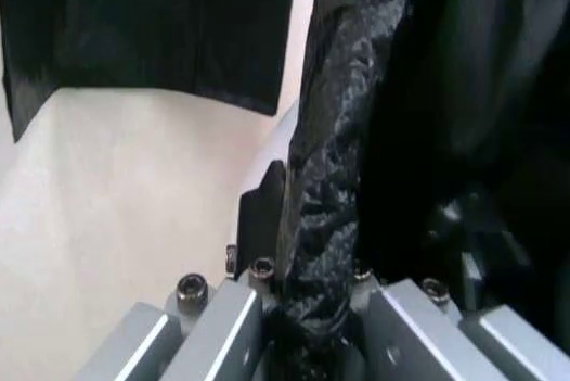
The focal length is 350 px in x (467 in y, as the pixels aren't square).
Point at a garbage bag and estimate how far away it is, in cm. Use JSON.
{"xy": [146, 3], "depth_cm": 32.4}
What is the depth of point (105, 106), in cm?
36.3
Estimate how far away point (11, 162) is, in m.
0.344
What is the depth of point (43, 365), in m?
0.440
